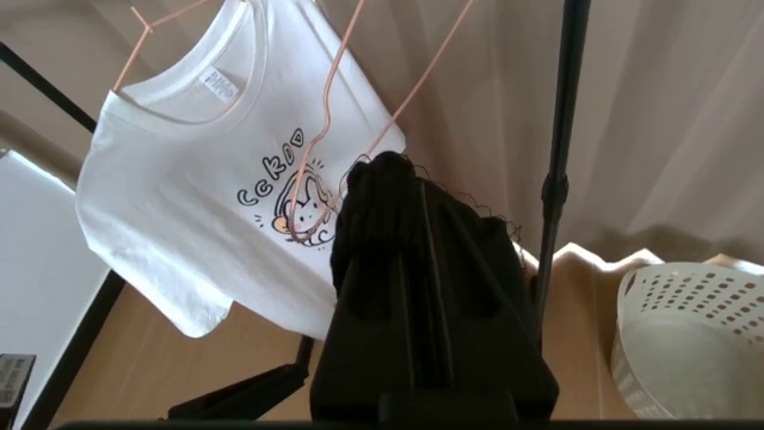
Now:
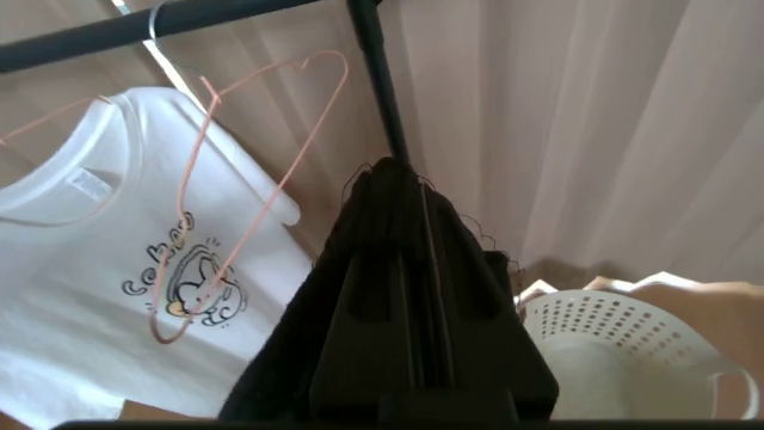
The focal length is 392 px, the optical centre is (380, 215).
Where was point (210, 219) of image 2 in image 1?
[317, 138]
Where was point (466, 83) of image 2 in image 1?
[623, 1]
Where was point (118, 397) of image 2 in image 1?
[228, 297]
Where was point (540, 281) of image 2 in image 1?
[645, 250]
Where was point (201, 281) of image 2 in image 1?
[305, 201]
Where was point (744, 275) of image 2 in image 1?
out of view
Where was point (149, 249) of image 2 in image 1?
[264, 160]
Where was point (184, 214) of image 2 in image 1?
[296, 130]
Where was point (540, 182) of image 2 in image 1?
[685, 132]
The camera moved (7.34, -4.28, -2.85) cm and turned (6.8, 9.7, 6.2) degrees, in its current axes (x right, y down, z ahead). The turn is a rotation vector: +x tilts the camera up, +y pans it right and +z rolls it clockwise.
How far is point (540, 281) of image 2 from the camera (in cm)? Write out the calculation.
In image 1: (645, 250)
Lens distortion: small
With the camera's turn undone = (645, 250) rotated by (-6.8, -9.7, -6.2) degrees = (565, 269)
Shift in x = 565 - 540 = 25 px
Pixels from centre = 565 - 380 = 185 px
Depth = (focal length * move right - pixels from centre * move ahead) / shift = (392 * 7.34 - 185 * (-2.85)) / 25 = (2877.28 - (-527.25)) / 25 = 3404.53 / 25 = 136.2 cm
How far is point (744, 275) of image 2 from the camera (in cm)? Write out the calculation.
In image 1: out of view, so can't triangulate
Depth by eye ≈ 120.2 cm
